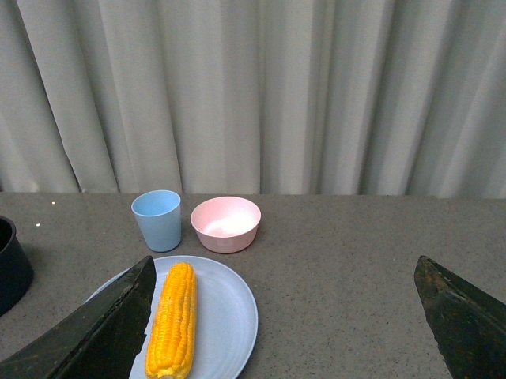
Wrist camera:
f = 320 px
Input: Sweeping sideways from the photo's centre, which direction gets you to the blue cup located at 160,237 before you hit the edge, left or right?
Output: left
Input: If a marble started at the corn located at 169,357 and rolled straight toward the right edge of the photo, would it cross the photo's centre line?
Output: yes
